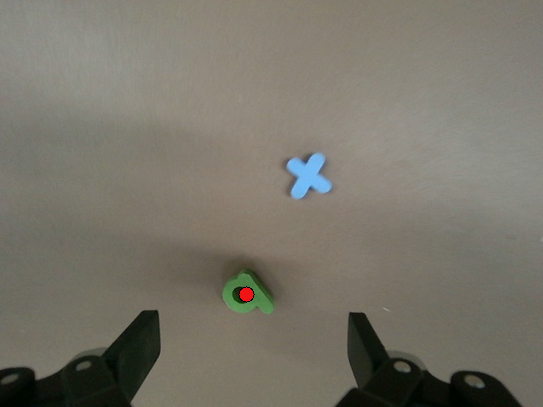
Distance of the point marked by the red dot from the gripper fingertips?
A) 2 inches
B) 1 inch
A
